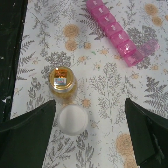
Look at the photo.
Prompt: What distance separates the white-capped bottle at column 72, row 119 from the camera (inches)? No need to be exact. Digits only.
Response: 8

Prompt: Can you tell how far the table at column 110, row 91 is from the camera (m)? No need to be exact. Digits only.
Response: 0.31

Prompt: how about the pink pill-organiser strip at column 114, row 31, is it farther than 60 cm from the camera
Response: No.

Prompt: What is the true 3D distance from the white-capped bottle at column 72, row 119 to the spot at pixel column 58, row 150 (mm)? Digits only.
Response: 108

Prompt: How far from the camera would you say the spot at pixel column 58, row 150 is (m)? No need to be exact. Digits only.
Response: 0.27

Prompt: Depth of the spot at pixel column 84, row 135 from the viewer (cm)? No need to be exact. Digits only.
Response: 28

